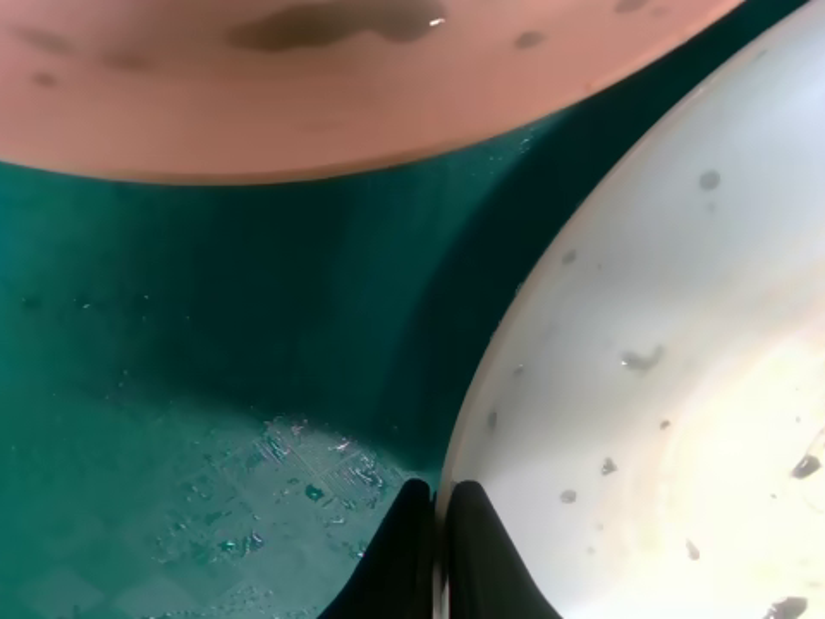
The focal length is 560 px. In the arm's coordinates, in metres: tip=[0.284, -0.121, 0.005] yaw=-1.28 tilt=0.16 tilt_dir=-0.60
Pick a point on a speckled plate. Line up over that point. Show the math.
Speckled plate: pixel (714, 346)
Spot straight below the gripper: (428, 470)
Error right in the image ≈ 0.050 m
Error up in the image ≈ 0.026 m
Image right, in the arm's axes = (cos(yaw), sin(yaw)) = (cos(-1.28), sin(-1.28)) = (0.287, -0.958)
Image up, in the arm's axes = (-sin(yaw), cos(yaw)) = (0.958, 0.287)
Move = error right * image right + error up * image up = 0.050 * (0.287, -0.958) + 0.026 * (0.958, 0.287) = (0.039, -0.040) m
Target = tip + move = (0.284, -0.121) + (0.039, -0.040) = (0.323, -0.161) m
Length of the move = sqrt(0.039^2 + (-0.040)^2) = 0.056 m
Lined up before the move (within 0.02 m)? 0.056 >= 0.02, so no
